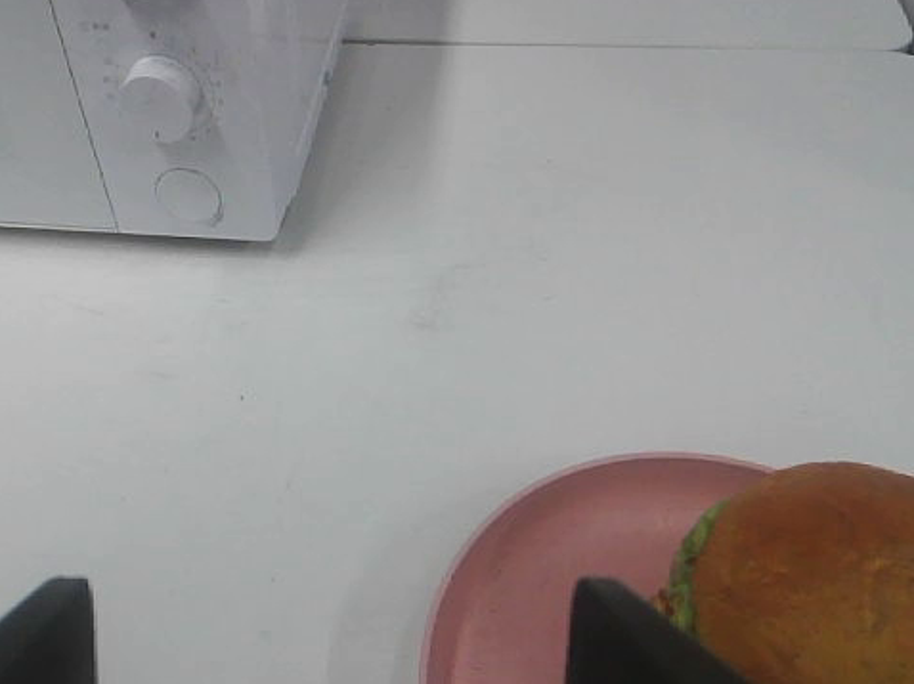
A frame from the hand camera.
fingers to the burger near (830,604) forward along the tool axis	13.4 cm.
the burger near (830,604) sideways correction	Right 14.7 cm.
